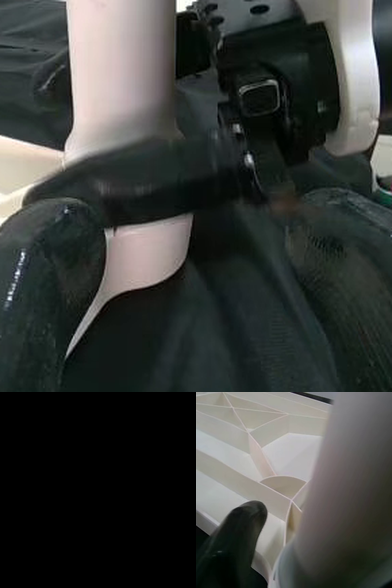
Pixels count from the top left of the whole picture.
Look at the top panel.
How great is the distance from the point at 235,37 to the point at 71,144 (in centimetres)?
6.4

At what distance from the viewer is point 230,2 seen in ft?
0.589

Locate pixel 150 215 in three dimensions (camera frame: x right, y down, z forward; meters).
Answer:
(-0.013, 0.006, 0.157)

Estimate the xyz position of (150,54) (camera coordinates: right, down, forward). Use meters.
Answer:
(-0.013, -0.041, 0.159)

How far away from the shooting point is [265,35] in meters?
0.162

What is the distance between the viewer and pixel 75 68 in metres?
0.165

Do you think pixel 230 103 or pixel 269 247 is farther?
pixel 269 247

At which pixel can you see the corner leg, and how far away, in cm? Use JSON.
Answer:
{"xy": [121, 19], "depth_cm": 15.2}

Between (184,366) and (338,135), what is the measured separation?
0.303ft

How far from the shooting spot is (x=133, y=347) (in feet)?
0.641

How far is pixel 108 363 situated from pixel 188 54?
11.0cm

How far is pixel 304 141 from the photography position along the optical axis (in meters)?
0.169

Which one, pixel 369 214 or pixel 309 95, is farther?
pixel 309 95

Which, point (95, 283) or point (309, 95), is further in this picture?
point (309, 95)

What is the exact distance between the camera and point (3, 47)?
0.369 metres

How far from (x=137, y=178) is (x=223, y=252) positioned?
90 millimetres

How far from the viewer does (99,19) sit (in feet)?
0.503

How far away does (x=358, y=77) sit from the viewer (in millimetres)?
158
